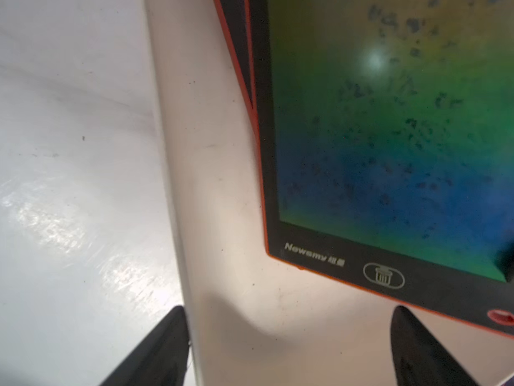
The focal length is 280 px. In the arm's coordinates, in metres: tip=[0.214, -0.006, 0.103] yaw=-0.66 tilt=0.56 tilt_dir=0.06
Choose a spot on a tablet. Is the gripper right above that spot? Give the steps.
Tablet: pixel (474, 57)
Spot straight below the gripper: (234, 234)
Error right in the picture ~ 0.057 m
Error up in the picture ~ 0.082 m
Picture right, in the arm's axes = (cos(yaw), sin(yaw)) = (cos(-0.66), sin(-0.66)) = (0.790, -0.613)
Picture up, in the arm's axes = (-sin(yaw), cos(yaw)) = (0.613, 0.790)
Move = error right * picture right + error up * picture up = 0.057 * (0.790, -0.613) + 0.082 * (0.613, 0.790) = (0.095, 0.030) m
Goal = tip + move = (0.214, -0.006) + (0.095, 0.030) = (0.309, 0.024) m
Distance to move = sqrt(0.095**2 + 0.030**2) = 0.100 m
Lined up (within 0.02 m)? 0.100 >= 0.02, so no
